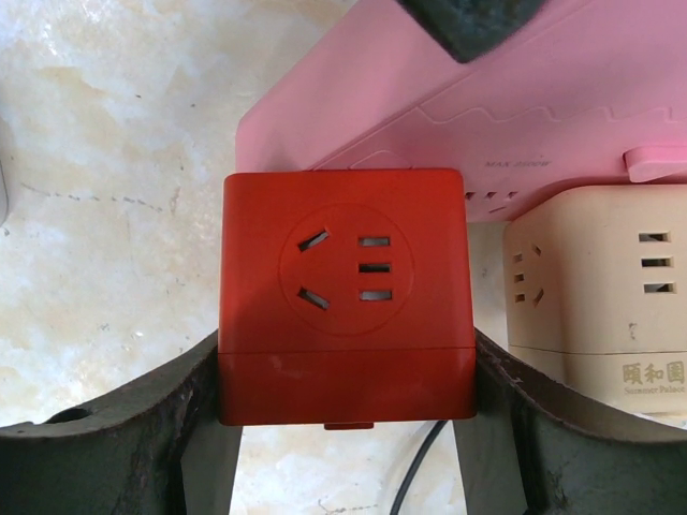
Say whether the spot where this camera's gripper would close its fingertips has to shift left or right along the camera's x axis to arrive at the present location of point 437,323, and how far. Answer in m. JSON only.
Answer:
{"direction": "right", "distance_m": 0.019}

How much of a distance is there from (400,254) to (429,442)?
0.412 ft

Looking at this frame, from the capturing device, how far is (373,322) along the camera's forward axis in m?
0.105

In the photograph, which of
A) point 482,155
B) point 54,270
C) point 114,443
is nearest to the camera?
point 114,443

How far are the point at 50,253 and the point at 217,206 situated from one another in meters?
0.066

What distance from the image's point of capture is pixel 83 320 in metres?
0.186

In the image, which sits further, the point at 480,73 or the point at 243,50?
the point at 243,50

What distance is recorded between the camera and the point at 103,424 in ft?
0.232

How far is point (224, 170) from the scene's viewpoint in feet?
0.557

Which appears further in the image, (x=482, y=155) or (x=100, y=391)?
(x=100, y=391)

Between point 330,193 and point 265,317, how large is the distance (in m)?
0.032

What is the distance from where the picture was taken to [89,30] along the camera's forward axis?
0.511 feet

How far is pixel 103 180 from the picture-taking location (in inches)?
6.71

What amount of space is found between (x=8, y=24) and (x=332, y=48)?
12.3cm

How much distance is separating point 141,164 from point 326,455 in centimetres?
14.4

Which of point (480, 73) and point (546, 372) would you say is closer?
point (480, 73)

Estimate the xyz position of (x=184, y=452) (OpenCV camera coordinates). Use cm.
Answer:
(-3.1, 3.8, 9.2)

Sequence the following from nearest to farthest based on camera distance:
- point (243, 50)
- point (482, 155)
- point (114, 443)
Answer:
point (114, 443), point (482, 155), point (243, 50)

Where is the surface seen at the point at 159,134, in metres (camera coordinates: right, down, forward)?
(-0.064, -0.043, 0.166)

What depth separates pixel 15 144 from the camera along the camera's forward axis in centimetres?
16.6

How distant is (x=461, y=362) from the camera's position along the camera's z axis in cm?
10.4

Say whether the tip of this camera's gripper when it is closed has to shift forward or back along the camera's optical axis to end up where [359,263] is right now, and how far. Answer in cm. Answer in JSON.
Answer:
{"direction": "back", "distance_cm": 4.1}

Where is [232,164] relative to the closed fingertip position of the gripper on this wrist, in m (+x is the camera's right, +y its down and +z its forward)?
(-0.043, -0.055, 0.020)

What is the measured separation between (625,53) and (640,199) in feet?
0.158

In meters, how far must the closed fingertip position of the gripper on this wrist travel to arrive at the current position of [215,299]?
0.064

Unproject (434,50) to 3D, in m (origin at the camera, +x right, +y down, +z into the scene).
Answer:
(0.016, -0.036, 0.081)

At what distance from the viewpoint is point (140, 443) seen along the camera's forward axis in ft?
0.243
